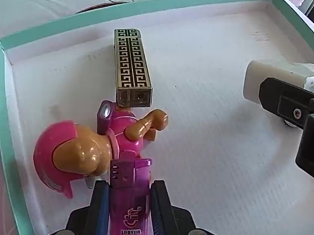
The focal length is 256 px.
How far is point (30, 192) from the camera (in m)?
0.147
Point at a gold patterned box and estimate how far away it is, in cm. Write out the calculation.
Position in the image: (131, 66)
Edges: (115, 68), (147, 67)
Apparent size = sqrt((147 - 115)^2 + (68 - 67)^2) = 32 px
True size: about 2.0 cm
Depth = focal length * true size / apparent size = 256 * 2.0 / 32 = 16.0 cm
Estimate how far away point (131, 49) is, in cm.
17.2
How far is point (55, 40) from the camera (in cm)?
19.3
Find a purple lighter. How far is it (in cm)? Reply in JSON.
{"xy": [128, 232], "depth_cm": 11.0}
